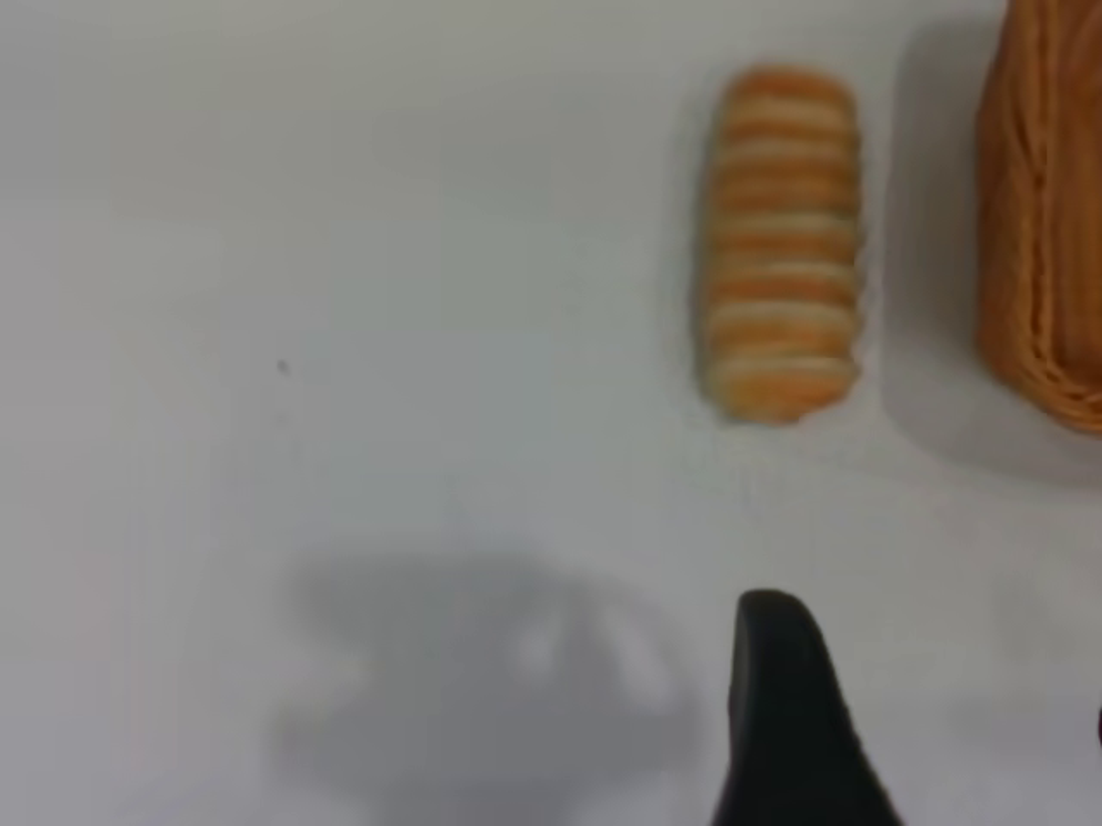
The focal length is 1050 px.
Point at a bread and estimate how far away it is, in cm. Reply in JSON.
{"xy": [779, 241], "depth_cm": 40.4}
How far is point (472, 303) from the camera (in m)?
0.43
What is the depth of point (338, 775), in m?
0.40
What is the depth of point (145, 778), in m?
0.40
